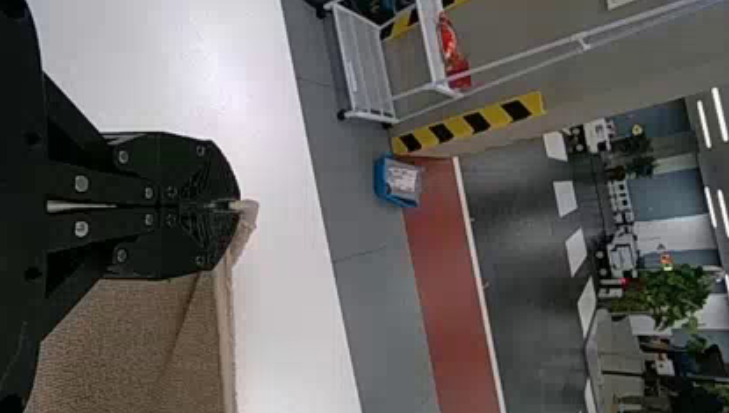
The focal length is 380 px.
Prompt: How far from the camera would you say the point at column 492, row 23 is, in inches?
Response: Roughly 68.8 in.

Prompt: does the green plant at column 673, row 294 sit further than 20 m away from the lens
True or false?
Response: False.

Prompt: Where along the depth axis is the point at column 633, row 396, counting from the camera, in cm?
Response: About 631.0 cm from the camera.

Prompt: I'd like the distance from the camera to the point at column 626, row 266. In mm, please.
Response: 7754 mm.

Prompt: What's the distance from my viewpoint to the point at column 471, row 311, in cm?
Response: Depth: 264.0 cm.

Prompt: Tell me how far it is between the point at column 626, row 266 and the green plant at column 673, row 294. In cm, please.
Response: approx 93.2 cm

